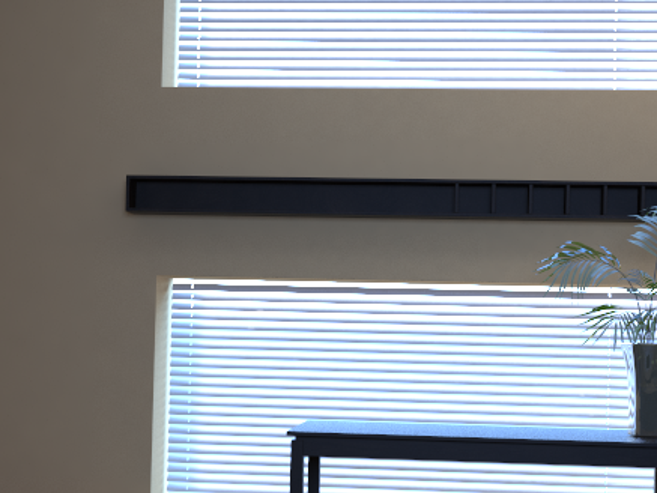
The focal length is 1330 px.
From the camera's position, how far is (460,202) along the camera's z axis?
7.86 m

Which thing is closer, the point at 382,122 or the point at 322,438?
the point at 322,438

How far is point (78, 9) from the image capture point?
26.9 ft

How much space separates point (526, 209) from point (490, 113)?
0.61m

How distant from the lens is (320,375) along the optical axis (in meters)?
8.27

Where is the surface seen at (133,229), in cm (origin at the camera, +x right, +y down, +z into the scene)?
(-118, -10, 807)

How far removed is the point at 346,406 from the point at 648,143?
240 centimetres

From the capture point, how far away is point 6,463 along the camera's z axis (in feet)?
26.4

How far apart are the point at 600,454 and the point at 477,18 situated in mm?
3258

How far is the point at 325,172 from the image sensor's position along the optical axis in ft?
26.2

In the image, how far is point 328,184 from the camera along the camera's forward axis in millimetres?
7926

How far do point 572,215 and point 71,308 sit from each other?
3034 millimetres

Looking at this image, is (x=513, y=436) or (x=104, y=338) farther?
(x=104, y=338)

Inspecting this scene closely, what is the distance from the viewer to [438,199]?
25.8 ft

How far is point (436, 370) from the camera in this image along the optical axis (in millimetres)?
8187

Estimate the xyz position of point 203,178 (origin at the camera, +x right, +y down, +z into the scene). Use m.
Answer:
(-0.73, -0.40, 7.84)

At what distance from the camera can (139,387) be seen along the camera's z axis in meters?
8.00

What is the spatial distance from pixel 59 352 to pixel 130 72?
1749 mm

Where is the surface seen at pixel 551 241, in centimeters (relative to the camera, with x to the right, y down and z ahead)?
(130, -3, 783)

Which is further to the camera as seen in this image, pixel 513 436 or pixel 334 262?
pixel 334 262

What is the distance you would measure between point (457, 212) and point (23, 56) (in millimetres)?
2829
